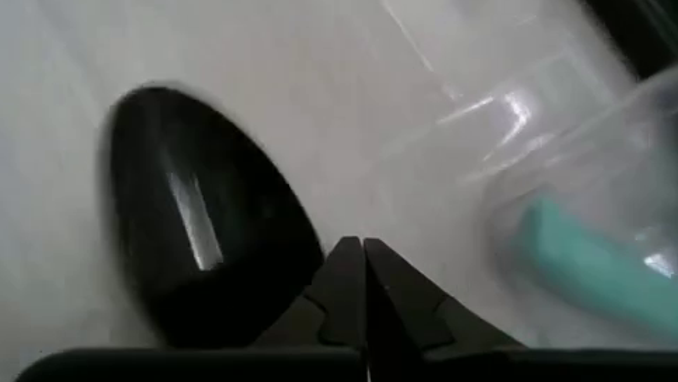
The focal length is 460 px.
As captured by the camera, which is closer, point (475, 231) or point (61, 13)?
point (61, 13)

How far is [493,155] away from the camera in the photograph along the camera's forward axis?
0.519ft

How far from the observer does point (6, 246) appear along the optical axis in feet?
0.282

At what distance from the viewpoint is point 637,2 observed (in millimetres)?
227

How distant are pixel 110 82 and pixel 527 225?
128mm

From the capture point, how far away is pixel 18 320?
8.3 centimetres

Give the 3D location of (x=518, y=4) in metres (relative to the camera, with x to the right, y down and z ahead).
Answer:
(0.079, -0.082, 0.202)

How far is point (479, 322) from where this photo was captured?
6.7cm

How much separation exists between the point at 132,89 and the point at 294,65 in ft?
0.153

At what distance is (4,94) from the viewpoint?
3.74 inches

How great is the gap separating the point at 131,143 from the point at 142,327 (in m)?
0.041

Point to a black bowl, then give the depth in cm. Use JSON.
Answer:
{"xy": [207, 231], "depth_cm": 10.2}

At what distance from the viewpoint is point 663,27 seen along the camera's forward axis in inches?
8.87

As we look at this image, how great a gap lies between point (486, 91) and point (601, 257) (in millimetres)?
68

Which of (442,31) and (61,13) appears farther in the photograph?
(442,31)

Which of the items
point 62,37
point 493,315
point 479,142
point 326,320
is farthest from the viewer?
point 479,142

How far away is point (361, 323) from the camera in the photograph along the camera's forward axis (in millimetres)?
67

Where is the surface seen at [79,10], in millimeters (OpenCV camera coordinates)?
(-66, -46, 110)
